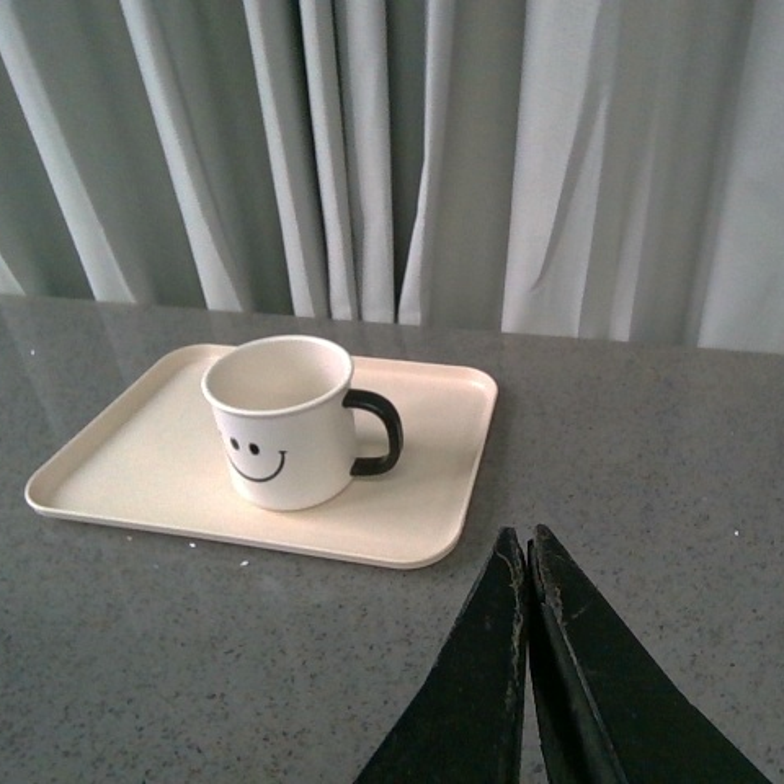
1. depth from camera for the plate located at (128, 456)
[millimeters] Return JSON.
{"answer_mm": 486}
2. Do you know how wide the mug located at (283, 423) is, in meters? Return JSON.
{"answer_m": 0.096}
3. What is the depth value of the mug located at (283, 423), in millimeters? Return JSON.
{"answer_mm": 386}
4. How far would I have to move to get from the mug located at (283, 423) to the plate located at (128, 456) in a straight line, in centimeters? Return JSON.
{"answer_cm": 17.9}
